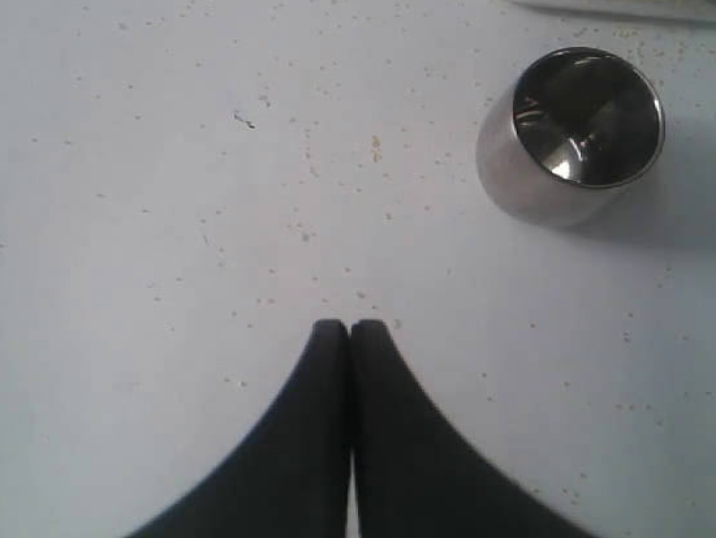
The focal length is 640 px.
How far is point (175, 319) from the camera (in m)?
0.316
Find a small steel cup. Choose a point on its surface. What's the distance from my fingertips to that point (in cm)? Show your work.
Where the fingertips would meet: at (348, 367), depth ≈ 12.0 cm
Small steel cup: at (573, 133), depth ≈ 33.6 cm
Forward = object depth − fingertip depth = 33.6 − 12.0 = 21.6 cm
Right of the fingertips ≈ 12.0 cm
Down from the fingertips ≈ -6.5 cm
Straight-line distance = √(forward² + right² + down²) = √(21.6² + 12.0² + (-6.5)²) = 25.6 cm
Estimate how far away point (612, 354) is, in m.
0.316
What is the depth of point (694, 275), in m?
0.331
